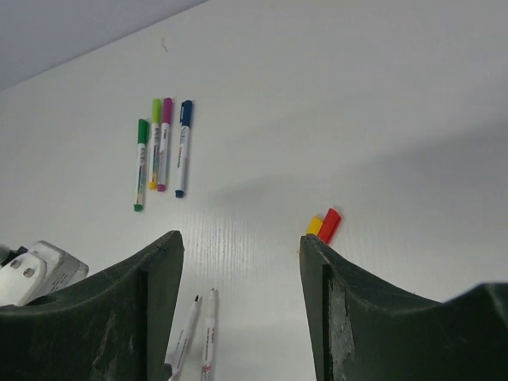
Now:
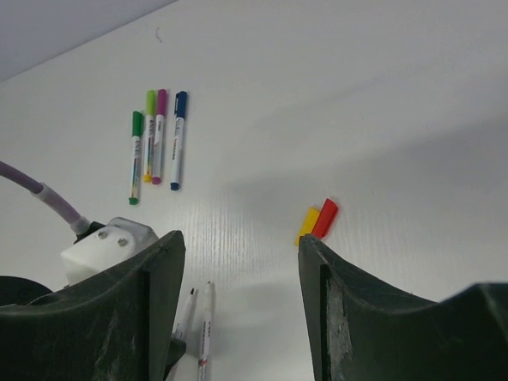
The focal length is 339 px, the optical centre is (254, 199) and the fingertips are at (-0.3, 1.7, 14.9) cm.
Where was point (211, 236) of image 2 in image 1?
[215, 243]
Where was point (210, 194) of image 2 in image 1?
[215, 201]
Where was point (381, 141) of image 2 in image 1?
[383, 148]
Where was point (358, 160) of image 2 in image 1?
[360, 167]
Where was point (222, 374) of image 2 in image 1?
out of view
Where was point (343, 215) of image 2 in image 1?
[345, 224]
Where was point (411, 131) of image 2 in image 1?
[413, 138]
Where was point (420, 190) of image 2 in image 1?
[421, 196]
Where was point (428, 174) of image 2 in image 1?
[429, 181]
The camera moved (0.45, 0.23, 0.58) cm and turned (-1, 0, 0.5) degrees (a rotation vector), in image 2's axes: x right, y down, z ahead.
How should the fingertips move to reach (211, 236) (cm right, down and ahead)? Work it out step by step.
Same point in image 1: (215, 243)
Lens distortion: small
Without the rotation = (215, 243) rotated by (1, 0, -0.5) degrees = (215, 237)
Shift in x = 215 - 211 = 4 px, too small to triangulate
Depth ≈ 37.8 cm
Right of the camera = (x - centre x) × depth / focal length = (211 - 254) × 37.8 / 339 = -4.8 cm
Down from the camera = (y - centre y) × depth / focal length = (236 - 199) × 37.8 / 339 = 4.1 cm
Offset = (right, down, depth) - fingertips = (-4.8, 4.1, 37.8) - (-0.3, 1.7, 14.9) = (-4.5, 2.4, 22.9) cm
Would the fingertips close on that exact spot? no
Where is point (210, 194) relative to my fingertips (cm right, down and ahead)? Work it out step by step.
Same point in image 1: (215, 201)
Lens distortion: small
Without the rotation = (215, 201) rotated by (1, 0, -0.5) degrees = (215, 195)
Shift in x = 215 - 210 = 5 px, too small to triangulate
Depth ≈ 39.6 cm
Right of the camera = (x - centre x) × depth / focal length = (210 - 254) × 39.6 / 339 = -5.1 cm
Down from the camera = (y - centre y) × depth / focal length = (194 - 199) × 39.6 / 339 = -0.6 cm
Offset = (right, down, depth) - fingertips = (-5.1, -0.6, 39.6) - (-0.3, 1.7, 14.9) = (-4.8, -2.3, 24.7) cm
Would the fingertips close on that exact spot? no
